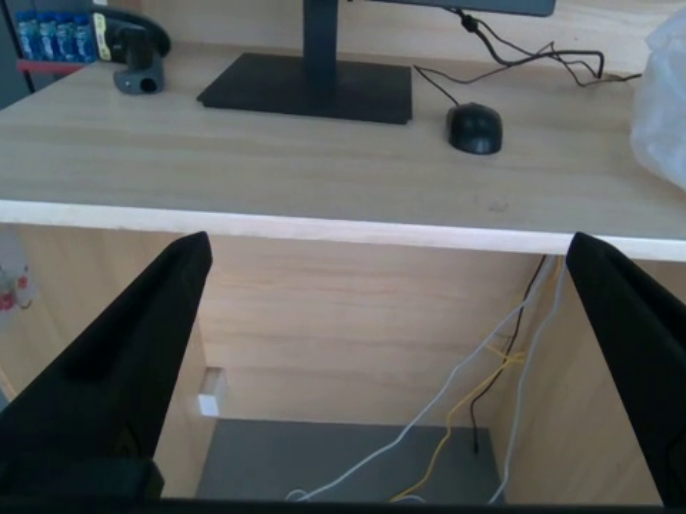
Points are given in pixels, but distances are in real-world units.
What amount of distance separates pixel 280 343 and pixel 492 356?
1.585 ft

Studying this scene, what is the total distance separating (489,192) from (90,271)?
1.688ft

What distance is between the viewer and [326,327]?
104.1cm

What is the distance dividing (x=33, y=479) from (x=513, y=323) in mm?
1005

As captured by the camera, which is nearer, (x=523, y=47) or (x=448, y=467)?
(x=523, y=47)

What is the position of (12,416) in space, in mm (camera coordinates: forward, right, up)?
(73, -51, -25)

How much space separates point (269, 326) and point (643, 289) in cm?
98.4

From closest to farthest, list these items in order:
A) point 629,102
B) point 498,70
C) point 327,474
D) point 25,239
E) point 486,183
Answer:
point 486,183 < point 25,239 < point 629,102 < point 498,70 < point 327,474

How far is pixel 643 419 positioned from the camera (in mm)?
94

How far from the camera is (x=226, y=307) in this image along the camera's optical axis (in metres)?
1.010

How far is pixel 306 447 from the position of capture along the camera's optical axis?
1179 millimetres

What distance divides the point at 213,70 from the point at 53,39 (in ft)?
2.296

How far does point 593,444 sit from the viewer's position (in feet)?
2.469

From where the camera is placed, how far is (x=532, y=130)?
0.501m

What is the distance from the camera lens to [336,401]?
1.198m

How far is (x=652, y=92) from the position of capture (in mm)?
404

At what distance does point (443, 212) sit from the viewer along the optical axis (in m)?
0.346

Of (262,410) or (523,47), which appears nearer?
(523,47)

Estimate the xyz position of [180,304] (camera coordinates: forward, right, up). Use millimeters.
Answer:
(112, -38, -11)

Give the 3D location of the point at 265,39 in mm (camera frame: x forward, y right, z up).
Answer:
(700, -114, 323)

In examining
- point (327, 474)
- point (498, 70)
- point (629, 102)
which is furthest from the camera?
point (327, 474)

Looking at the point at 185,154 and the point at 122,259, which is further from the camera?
the point at 122,259

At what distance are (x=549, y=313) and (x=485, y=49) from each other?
0.501 m
